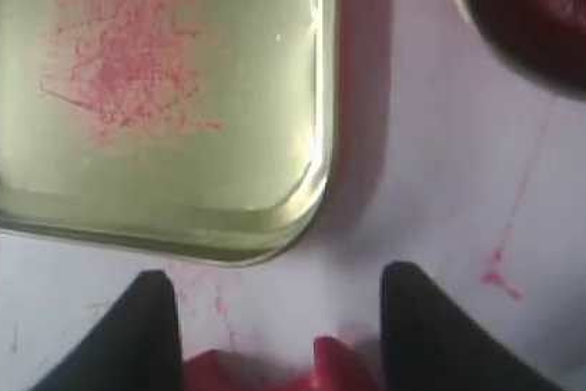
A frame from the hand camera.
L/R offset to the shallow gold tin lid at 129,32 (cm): 3.3 left
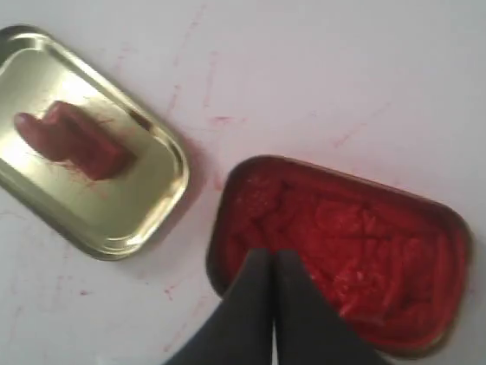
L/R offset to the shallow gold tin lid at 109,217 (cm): 9.1 left
